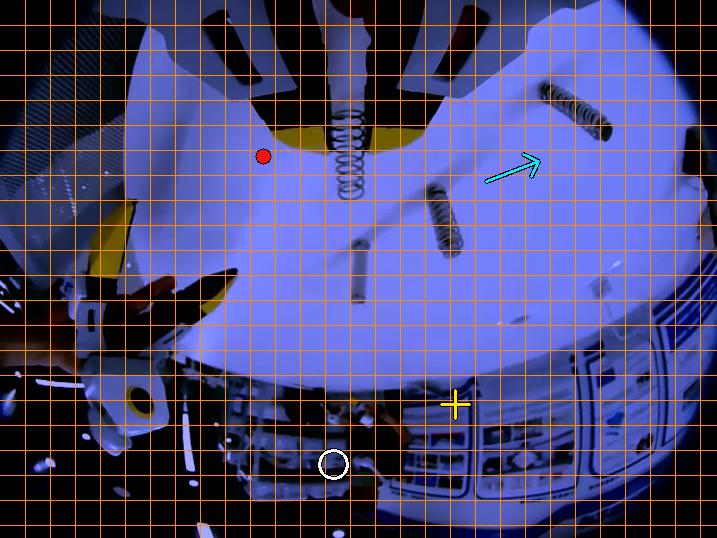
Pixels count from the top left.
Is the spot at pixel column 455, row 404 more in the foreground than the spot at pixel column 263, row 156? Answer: No.
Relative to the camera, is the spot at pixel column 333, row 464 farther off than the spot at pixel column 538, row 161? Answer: Yes.
